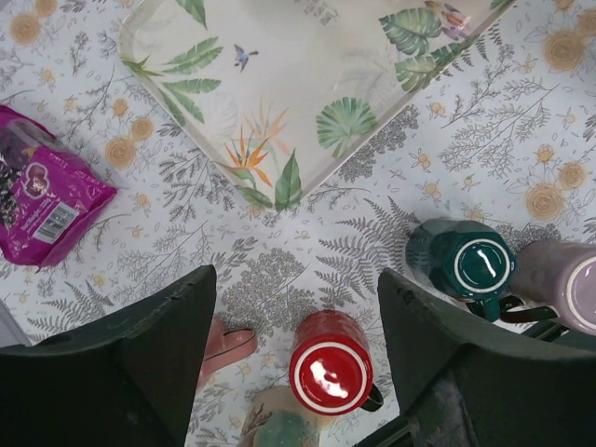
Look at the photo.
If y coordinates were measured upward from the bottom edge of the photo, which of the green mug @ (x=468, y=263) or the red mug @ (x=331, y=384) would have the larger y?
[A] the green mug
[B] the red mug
A
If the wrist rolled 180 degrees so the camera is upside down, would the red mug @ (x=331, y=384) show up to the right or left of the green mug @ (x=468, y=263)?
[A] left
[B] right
B
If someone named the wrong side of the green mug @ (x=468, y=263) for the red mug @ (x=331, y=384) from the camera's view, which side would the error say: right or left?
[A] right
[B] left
A
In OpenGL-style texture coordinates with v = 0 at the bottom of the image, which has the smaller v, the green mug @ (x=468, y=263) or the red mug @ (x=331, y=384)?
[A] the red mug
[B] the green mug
A
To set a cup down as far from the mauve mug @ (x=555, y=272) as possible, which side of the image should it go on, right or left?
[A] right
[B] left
B
